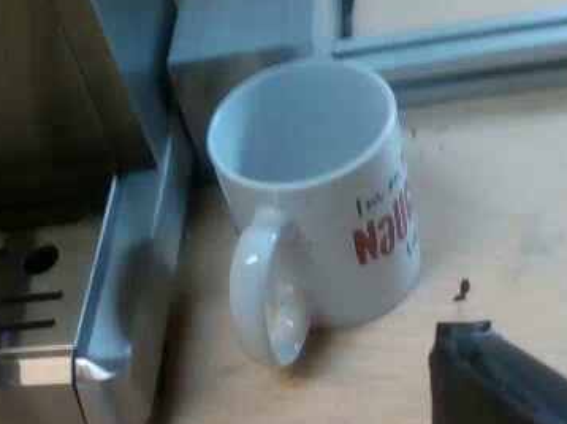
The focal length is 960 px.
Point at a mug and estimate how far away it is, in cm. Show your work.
Position in the image: (306, 140)
Opposite edges: (294, 62), (333, 326)
Apparent span = sqrt((333 - 294)^2 + (326 - 62)^2) = 267 px
Actual span ≈ 12.2 cm
Distance from the camera = focal length * actual span / apparent span = 960 * 12.2 / 267 = 43.9 cm
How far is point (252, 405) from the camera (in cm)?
43.6
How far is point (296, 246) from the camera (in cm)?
40.5
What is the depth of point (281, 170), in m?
0.464
